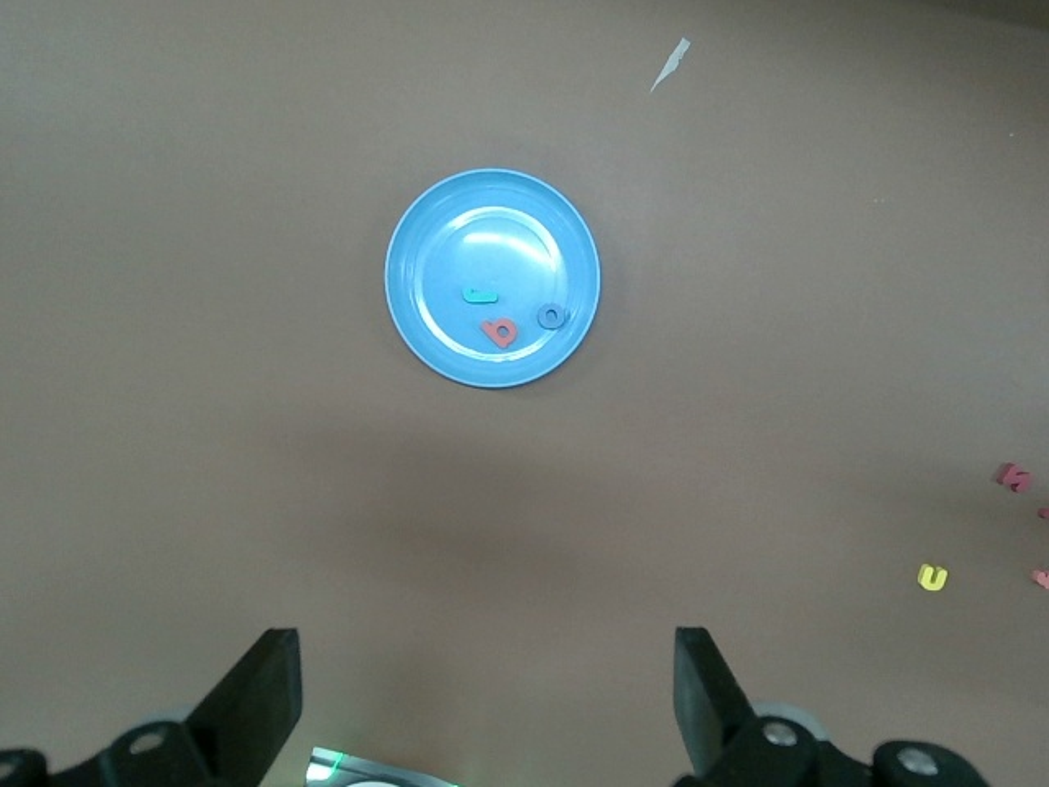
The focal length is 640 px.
the blue plate at <494, 269>, width
Round it.
Answer: About 0.20 meters
